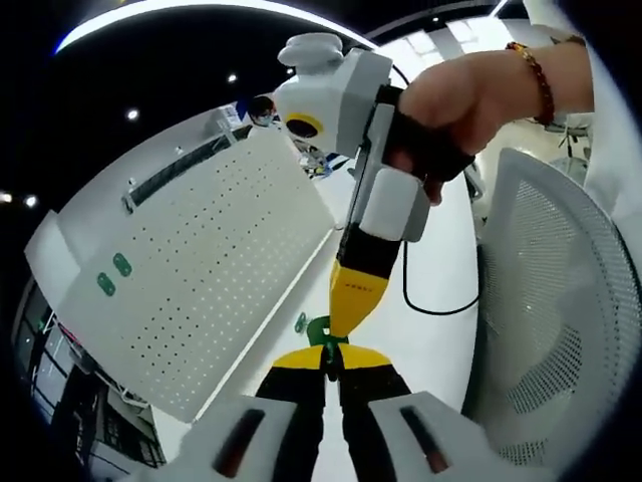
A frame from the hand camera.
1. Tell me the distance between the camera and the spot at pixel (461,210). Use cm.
40.3 cm from the camera.
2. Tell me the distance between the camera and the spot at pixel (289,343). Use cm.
37.2 cm from the camera.
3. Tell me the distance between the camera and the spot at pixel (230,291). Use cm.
40.7 cm from the camera.
